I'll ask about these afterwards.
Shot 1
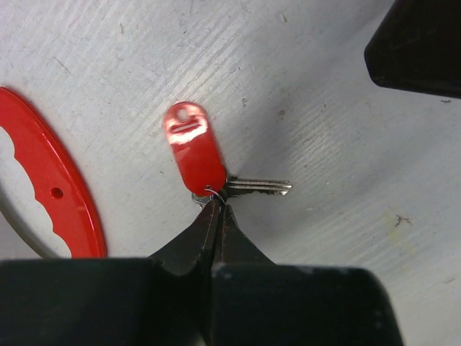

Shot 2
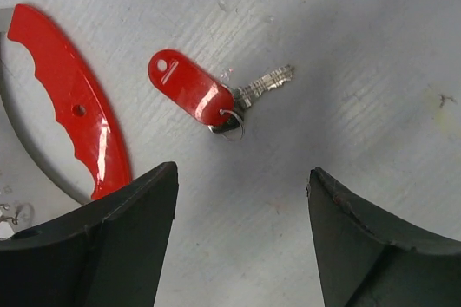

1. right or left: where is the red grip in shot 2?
Left.
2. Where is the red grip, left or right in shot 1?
Left.
